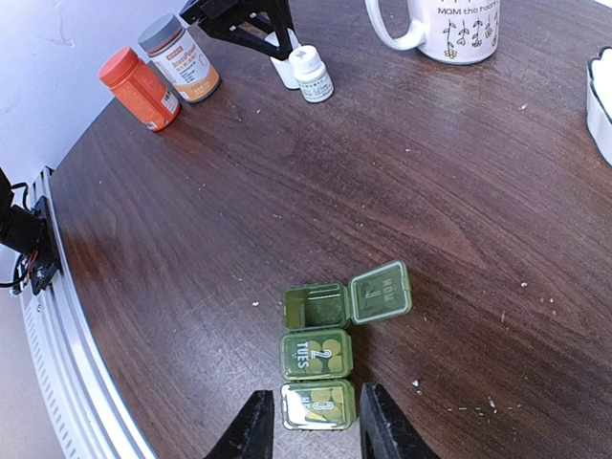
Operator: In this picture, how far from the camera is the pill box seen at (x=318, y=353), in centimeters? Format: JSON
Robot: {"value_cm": 17.2}
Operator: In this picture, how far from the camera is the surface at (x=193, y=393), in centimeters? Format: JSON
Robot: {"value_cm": 21.0}
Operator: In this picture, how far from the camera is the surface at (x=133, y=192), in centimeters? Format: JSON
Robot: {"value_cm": 33.4}
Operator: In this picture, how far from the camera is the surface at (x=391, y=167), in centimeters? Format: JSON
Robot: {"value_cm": 23.6}
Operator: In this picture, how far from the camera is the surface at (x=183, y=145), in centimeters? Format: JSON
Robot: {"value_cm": 33.6}
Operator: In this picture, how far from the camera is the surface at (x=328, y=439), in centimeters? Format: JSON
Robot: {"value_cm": 17.0}
